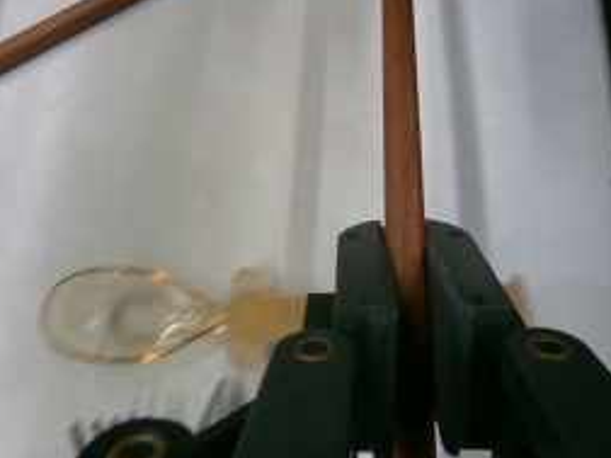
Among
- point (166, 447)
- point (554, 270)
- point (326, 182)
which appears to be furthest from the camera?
point (326, 182)

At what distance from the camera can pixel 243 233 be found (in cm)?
16.4

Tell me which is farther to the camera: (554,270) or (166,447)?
(554,270)

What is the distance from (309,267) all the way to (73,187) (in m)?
0.085

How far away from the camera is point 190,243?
0.548ft

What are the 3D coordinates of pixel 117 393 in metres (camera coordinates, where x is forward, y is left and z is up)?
(0.157, 0.054, -0.048)

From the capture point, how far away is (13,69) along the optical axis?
20.3 centimetres

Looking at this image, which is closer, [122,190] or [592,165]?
[592,165]

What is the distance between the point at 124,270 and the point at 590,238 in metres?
0.139

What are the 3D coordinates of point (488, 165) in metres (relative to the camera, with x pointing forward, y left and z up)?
(0.155, -0.056, 0.019)

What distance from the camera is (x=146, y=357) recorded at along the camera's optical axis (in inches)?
6.24

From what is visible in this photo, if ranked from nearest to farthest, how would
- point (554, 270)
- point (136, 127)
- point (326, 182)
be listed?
point (554, 270) < point (326, 182) < point (136, 127)

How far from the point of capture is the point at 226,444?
0.066 m

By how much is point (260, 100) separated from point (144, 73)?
0.148 feet

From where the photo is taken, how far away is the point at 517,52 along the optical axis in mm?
165

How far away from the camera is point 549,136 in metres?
0.154

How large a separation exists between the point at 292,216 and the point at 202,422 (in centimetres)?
6.4

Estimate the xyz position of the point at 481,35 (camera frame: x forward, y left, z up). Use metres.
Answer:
(0.169, -0.058, 0.064)

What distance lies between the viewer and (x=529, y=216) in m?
0.147

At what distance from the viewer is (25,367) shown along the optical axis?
0.165m

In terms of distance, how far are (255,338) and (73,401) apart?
58 millimetres

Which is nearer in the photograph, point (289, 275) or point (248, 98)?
point (289, 275)

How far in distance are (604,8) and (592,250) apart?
85 millimetres
